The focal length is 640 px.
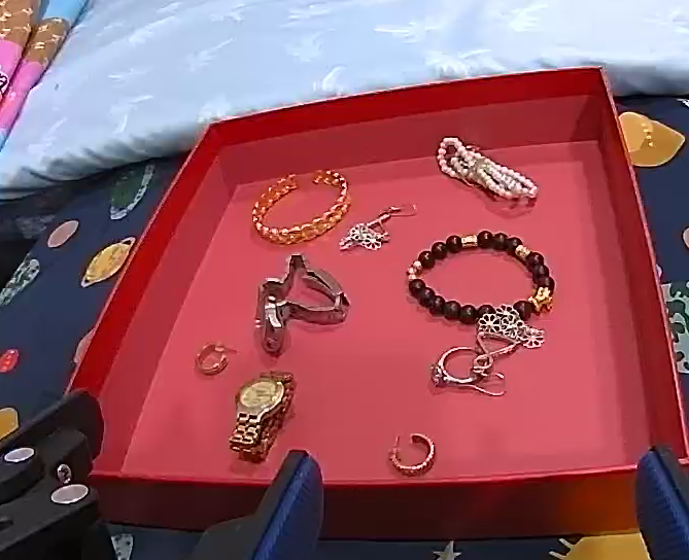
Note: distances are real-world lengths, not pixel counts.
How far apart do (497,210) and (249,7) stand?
37.4 cm

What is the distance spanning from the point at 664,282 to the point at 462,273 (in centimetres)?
9.6

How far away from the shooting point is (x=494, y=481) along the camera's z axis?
0.17 m

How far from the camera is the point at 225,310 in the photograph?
1.101 ft

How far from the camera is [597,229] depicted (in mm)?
294

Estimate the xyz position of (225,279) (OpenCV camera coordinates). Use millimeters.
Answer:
(-67, -1, 353)

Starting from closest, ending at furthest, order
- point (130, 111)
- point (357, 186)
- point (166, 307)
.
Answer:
point (166, 307), point (357, 186), point (130, 111)

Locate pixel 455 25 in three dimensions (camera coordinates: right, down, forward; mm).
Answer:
(73, -182, 425)

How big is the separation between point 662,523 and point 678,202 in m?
0.25

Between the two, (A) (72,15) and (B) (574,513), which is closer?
(B) (574,513)

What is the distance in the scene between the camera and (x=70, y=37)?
2.309 feet

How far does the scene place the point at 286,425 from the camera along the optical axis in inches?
10.69

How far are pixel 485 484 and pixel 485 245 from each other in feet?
0.51

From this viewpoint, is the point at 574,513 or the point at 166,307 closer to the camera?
the point at 574,513

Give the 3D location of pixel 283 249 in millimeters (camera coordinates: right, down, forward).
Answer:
(-34, -17, 356)

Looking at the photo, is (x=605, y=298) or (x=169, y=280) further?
(x=169, y=280)

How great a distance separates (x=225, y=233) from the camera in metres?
0.38

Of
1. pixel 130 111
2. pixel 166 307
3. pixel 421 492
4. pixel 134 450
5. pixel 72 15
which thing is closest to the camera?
pixel 421 492

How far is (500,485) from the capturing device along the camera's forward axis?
0.17 metres

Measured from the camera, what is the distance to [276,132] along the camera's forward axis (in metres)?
0.38

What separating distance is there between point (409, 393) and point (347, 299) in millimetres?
68

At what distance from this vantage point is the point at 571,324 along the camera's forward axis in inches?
10.27

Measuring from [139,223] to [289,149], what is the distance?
123 millimetres
